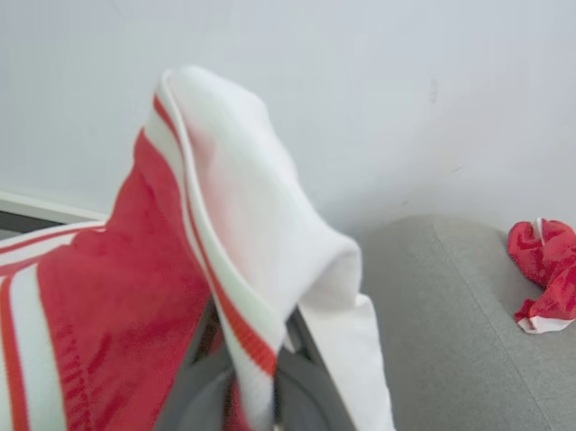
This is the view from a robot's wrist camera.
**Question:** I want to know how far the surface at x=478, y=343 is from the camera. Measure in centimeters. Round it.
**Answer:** Its depth is about 50 centimeters.

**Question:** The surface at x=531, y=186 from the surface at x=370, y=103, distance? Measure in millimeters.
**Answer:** I'd say 423 millimeters.

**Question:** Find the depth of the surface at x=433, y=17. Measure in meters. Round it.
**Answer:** The depth is 0.57 meters.

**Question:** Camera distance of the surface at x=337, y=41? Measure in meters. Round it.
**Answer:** That's 0.55 meters.

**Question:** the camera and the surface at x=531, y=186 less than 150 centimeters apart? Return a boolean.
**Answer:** true

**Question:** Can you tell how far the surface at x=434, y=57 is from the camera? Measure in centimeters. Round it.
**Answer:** It's about 60 centimeters away.

